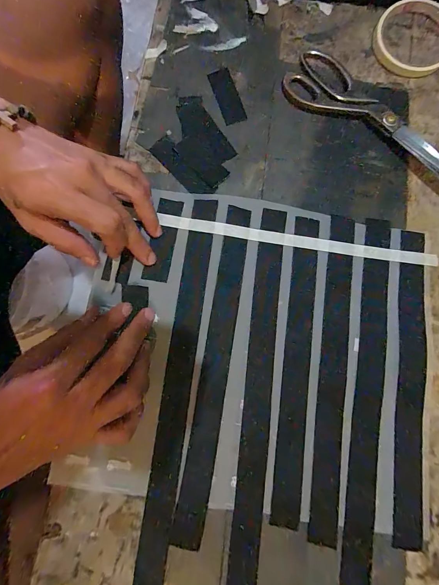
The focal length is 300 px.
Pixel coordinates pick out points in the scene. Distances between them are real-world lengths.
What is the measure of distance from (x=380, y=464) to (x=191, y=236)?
274mm

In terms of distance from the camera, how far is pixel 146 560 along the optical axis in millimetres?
306

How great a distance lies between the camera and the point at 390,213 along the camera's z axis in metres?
0.309

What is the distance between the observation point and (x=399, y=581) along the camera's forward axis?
0.314 meters

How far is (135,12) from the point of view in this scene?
1.960 ft

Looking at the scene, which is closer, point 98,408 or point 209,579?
point 98,408

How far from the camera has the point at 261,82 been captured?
0.301 meters

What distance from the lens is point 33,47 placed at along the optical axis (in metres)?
0.306

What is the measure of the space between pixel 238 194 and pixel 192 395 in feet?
0.654

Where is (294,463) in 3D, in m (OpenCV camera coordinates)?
(0.068, 0.145, 0.315)

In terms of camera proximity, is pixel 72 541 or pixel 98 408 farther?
pixel 72 541

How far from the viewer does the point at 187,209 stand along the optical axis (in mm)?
300

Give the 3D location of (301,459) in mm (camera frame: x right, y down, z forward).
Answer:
(75, 142, 316)

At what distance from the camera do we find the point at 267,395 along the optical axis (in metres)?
0.323

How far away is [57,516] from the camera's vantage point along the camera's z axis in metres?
0.298

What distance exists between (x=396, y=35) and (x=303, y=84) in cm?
13.2

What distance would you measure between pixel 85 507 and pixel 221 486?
117 millimetres

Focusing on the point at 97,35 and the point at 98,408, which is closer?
the point at 98,408

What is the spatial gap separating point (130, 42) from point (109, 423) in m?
0.808

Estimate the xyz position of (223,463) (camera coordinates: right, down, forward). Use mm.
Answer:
(3, 142, 306)

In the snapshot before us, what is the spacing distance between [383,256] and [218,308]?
0.176 meters
